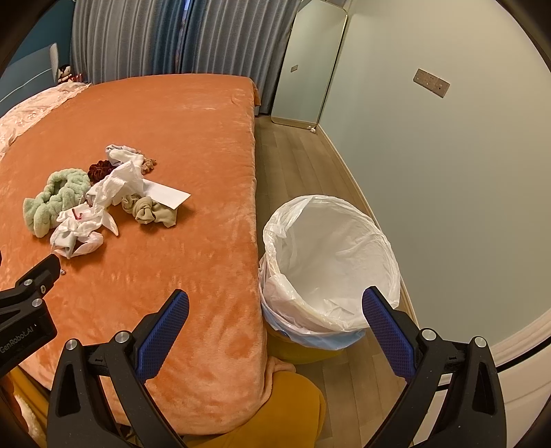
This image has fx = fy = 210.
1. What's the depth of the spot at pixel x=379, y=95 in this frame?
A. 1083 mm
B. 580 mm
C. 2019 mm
A
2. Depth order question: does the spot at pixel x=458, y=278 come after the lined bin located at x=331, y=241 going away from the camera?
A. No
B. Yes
B
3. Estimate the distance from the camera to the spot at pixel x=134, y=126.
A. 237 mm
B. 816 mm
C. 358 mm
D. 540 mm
D
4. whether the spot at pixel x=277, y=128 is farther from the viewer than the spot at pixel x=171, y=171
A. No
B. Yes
B
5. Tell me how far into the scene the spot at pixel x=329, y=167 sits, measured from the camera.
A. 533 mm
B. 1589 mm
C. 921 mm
B
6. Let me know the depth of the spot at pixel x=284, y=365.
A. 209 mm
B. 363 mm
B
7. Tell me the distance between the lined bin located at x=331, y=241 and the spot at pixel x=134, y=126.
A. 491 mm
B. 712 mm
B
